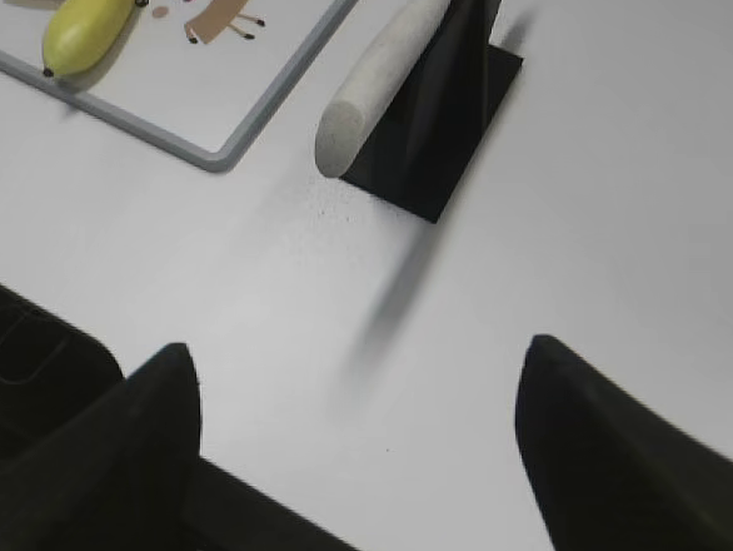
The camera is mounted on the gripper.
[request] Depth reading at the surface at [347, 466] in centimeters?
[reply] Approximately 32.3 centimetres.
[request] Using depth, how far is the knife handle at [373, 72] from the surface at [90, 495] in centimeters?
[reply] Approximately 20.2 centimetres.
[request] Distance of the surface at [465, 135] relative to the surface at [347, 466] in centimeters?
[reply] Approximately 22.7 centimetres.
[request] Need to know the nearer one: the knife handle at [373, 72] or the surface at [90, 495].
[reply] The surface at [90, 495].
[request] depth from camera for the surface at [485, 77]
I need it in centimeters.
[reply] Approximately 37.8 centimetres.
